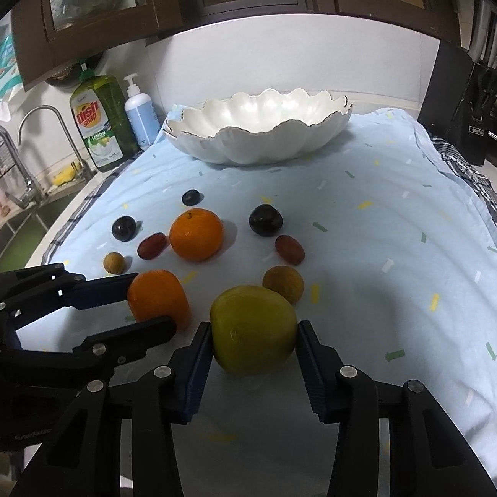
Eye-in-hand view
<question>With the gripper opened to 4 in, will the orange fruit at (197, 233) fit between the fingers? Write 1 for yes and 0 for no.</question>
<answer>1</answer>
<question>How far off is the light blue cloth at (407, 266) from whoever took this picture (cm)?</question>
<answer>15.5 cm or so.</answer>
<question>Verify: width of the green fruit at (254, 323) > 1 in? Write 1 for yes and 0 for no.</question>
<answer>1</answer>
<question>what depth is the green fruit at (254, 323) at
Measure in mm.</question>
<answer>Looks like 102 mm.</answer>
